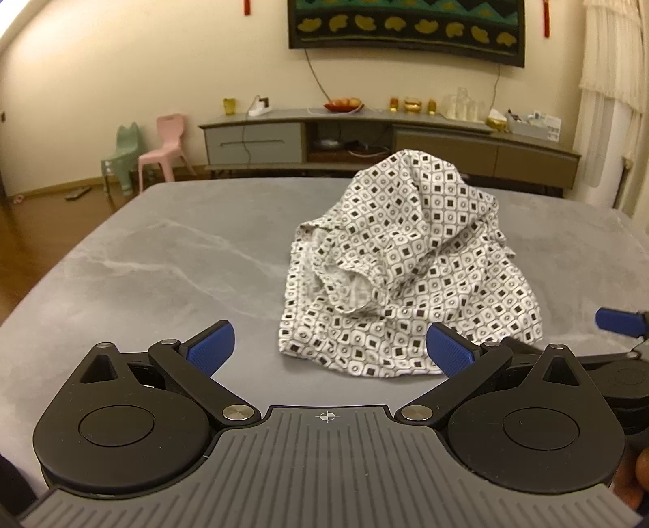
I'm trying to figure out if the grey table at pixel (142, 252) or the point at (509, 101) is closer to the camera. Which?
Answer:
grey table at pixel (142, 252)
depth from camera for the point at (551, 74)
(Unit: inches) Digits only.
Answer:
50.1
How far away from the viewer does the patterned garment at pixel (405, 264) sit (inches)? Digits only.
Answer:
11.2
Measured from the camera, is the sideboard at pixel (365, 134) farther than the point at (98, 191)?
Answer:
no
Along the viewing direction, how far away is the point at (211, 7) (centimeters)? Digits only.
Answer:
134.8
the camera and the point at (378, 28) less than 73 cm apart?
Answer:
no
